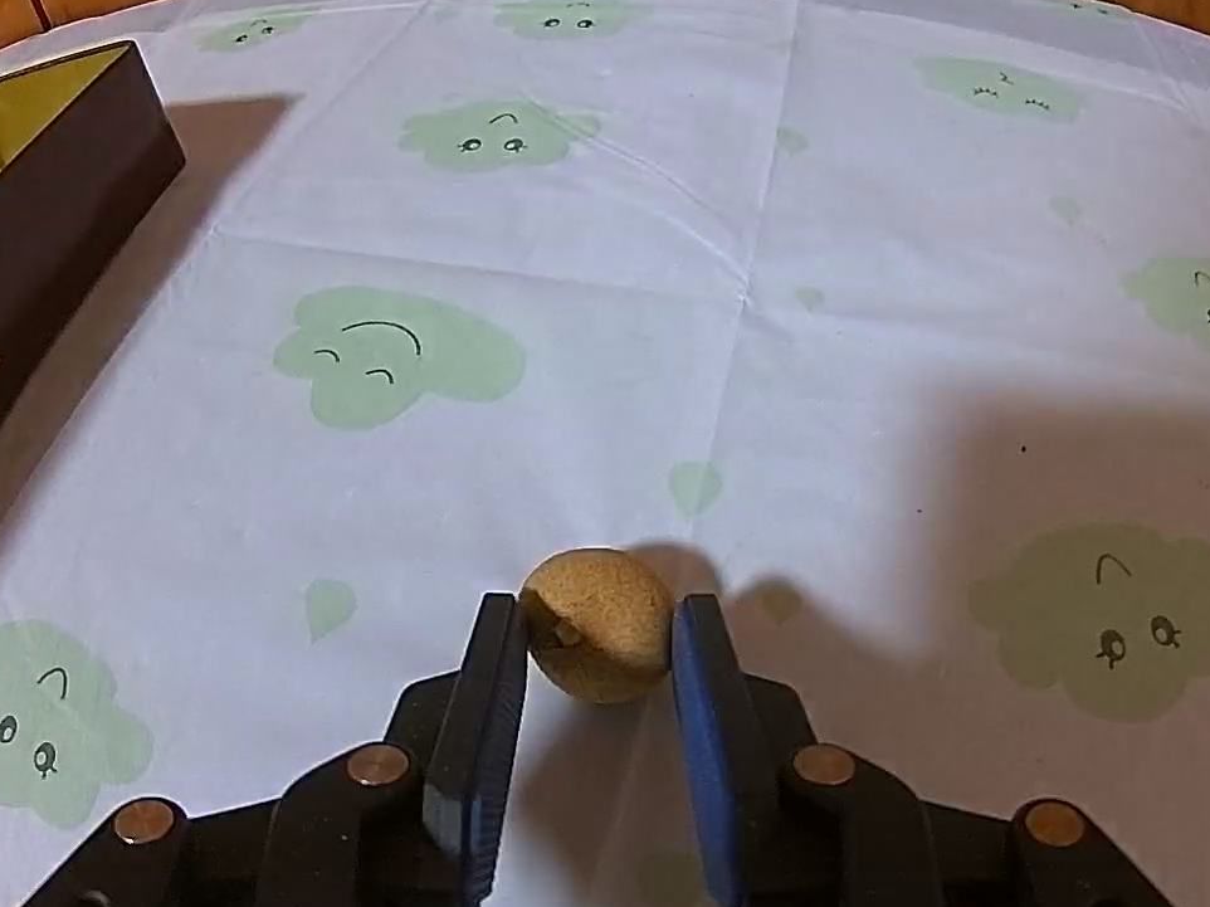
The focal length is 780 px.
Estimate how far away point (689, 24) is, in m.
0.288
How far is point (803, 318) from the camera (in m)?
0.186
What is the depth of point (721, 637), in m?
0.107
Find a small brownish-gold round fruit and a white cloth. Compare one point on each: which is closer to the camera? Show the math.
Small brownish-gold round fruit: at (596, 609), depth ≈ 12.3 cm
White cloth: at (854, 268), depth ≈ 19.6 cm
Depths: 12.3 < 19.6
Closer: small brownish-gold round fruit
